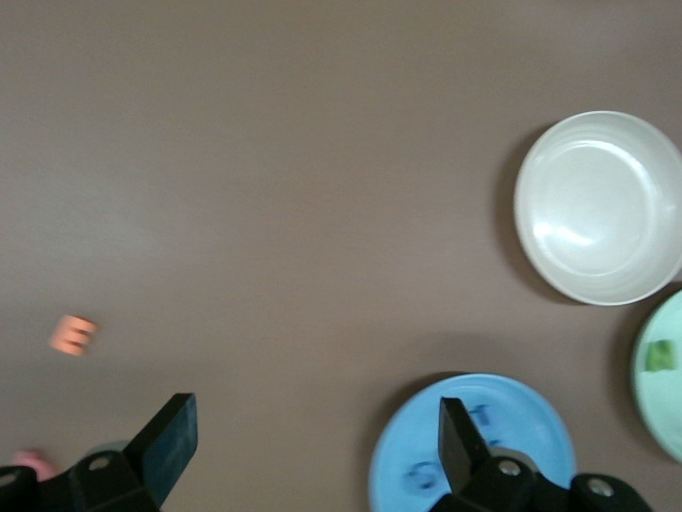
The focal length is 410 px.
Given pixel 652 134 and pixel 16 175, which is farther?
pixel 652 134

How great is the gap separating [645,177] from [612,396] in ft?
0.784

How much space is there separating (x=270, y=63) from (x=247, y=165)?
10.4 centimetres

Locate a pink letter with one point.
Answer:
(32, 461)

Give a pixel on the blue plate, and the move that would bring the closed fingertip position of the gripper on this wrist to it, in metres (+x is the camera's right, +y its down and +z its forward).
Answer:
(522, 428), offset (0.189, 0.105, 0.246)

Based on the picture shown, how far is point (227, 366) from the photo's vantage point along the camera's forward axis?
38.4 cm

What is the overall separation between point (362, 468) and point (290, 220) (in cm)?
24.9

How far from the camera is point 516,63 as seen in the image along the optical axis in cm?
43.8

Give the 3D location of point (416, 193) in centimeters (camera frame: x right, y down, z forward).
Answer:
(7.2, -6.7, 41.6)

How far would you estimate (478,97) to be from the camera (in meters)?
0.431

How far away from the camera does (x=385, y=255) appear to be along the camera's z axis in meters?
0.409

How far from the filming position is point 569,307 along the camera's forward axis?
43.5 cm

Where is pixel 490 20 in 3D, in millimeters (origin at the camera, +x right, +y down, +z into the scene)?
(156, -256, 437)

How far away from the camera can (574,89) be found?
0.447 metres

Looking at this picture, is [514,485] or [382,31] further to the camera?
[382,31]

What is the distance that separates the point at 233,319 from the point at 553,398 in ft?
1.102

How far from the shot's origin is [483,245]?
1.391 feet

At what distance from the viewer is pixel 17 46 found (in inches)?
14.61
